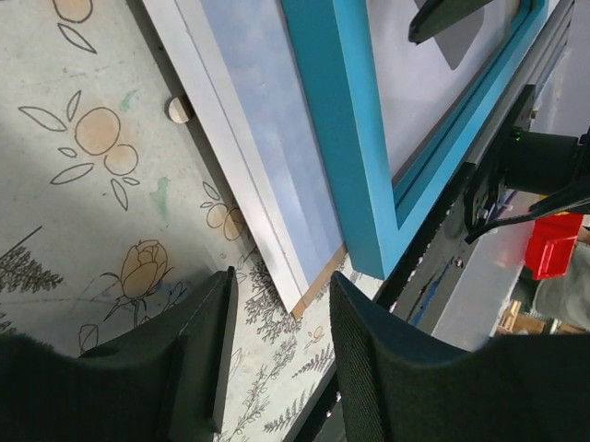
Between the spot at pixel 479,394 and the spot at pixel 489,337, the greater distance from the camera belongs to the spot at pixel 489,337.
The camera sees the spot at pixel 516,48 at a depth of 32.2 cm.
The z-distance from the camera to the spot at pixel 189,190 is 12.9 cm.
